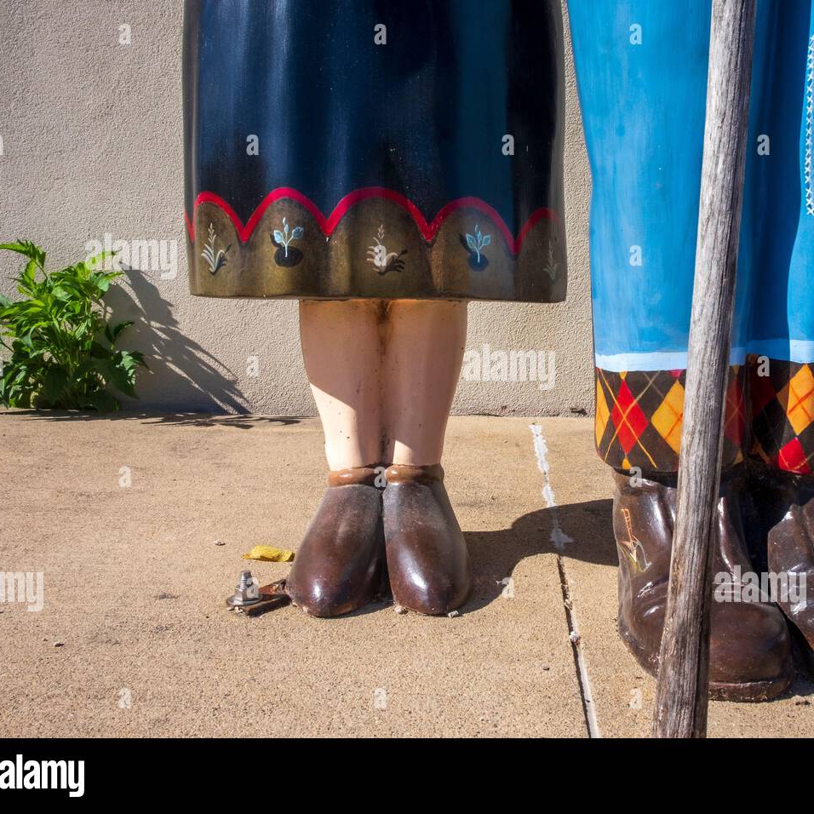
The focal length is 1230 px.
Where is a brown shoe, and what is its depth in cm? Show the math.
Location: (730, 622)
Endpoints: (613, 474), (773, 696)
Span in pixels = sqrt((773 - 613)**2 + (696 - 474)**2) = 274 px
True span ~ 26.1 cm
Depth = focal length * true span / span in pixels = 1230 * 26.1 / 274 = 117.2 cm
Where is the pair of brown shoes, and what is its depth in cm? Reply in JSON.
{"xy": [786, 625], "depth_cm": 115.0}
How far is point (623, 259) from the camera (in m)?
1.232
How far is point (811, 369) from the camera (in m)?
1.212
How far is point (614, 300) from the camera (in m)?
1.246
